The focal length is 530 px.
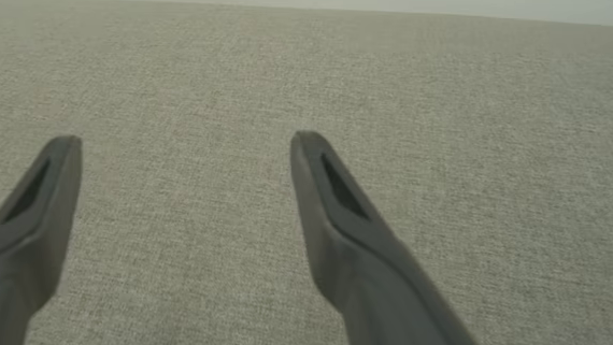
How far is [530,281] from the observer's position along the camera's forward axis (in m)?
0.208

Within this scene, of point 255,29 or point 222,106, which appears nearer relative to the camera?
point 222,106

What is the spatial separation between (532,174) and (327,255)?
7.34 inches

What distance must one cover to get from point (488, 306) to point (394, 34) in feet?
0.702

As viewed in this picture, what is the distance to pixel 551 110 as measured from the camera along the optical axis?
0.289 metres

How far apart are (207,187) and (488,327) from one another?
11.4 centimetres

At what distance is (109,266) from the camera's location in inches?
7.80

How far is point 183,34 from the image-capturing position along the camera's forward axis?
0.349 meters

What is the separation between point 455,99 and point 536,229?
0.294 ft

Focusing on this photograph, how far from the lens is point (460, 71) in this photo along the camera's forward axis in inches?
12.56

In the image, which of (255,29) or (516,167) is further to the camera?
(255,29)

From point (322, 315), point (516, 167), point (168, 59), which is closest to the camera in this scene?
point (322, 315)

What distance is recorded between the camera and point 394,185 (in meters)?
0.238

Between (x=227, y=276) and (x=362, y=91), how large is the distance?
0.138 meters

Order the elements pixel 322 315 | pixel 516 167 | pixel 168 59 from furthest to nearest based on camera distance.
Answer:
pixel 168 59, pixel 516 167, pixel 322 315

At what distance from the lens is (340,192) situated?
9.5cm

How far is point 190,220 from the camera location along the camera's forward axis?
215 millimetres

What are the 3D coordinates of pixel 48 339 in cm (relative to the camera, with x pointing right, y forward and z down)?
(-8.8, 17.8, 5.8)

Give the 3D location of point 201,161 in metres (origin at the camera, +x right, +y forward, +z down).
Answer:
(-0.048, 0.242, -0.004)

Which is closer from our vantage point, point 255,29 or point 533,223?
point 533,223

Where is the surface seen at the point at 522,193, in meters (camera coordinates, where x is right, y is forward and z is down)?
(0.086, 0.240, 0.008)

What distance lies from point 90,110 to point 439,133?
0.575 feet

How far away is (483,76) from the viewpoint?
0.314 meters
